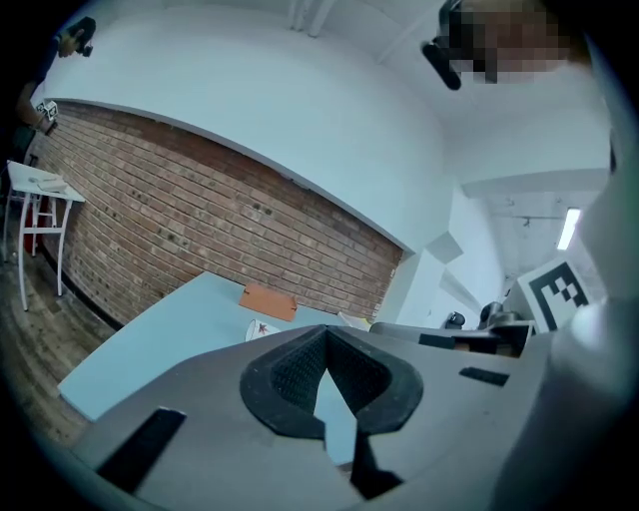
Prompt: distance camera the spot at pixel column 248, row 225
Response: It's roughly 76.3 cm from the lens.

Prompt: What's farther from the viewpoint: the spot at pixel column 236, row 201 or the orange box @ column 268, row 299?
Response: The spot at pixel column 236, row 201 sits farther back.

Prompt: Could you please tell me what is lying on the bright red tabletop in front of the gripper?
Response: The tabletop is light blue, not red; a flat orange-brown object is on it.

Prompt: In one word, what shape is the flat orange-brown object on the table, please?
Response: Rectangular

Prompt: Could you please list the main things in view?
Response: There is a gripper, a light blue table, a flat orange-brown object, a brick wall, a small white table, a black-and-white marker and parts of people.

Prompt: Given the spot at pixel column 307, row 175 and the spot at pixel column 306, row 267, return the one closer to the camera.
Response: The closer one is the spot at pixel column 307, row 175.

